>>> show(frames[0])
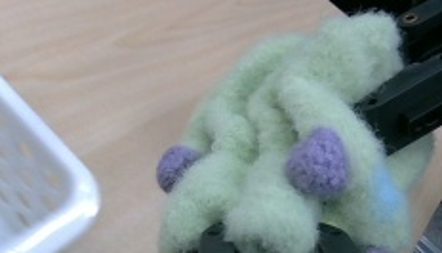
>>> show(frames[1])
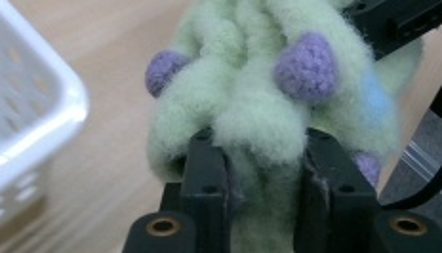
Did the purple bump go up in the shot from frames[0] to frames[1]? Yes.
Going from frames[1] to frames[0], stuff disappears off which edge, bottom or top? Bottom.
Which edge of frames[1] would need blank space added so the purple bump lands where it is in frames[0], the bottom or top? Top.
